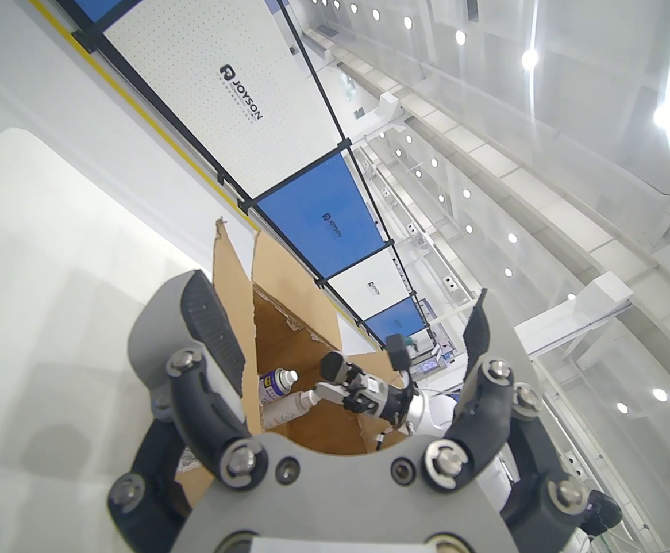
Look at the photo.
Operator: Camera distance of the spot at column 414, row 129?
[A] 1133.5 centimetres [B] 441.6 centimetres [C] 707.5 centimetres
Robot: [C]
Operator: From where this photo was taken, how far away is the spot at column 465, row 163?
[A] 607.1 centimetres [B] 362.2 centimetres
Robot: [A]
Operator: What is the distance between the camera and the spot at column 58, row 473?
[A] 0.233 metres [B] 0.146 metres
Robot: [A]
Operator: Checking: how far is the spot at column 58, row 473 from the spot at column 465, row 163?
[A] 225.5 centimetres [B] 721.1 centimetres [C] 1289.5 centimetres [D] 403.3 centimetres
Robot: [B]
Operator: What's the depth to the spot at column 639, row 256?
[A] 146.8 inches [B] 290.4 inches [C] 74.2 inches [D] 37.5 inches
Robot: [A]
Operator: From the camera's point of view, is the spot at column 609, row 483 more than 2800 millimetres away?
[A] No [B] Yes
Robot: [B]
